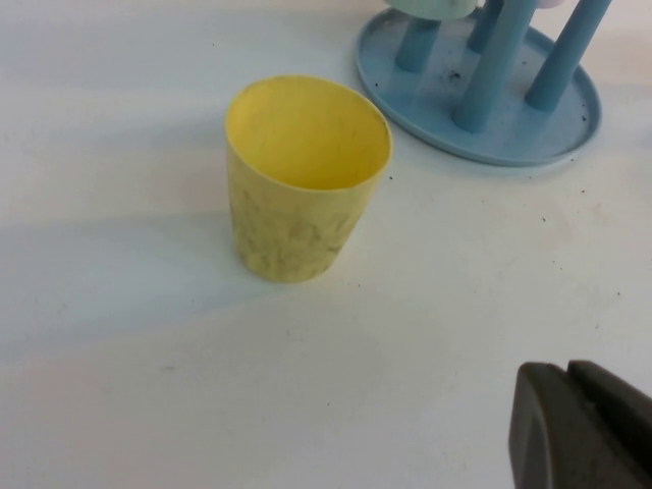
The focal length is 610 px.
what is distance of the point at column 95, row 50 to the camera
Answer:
Depth: 44.2 centimeters.
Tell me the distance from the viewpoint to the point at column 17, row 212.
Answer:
About 34.9 centimeters from the camera.
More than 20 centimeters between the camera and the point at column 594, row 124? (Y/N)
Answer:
Y
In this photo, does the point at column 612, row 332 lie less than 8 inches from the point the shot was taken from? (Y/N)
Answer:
N
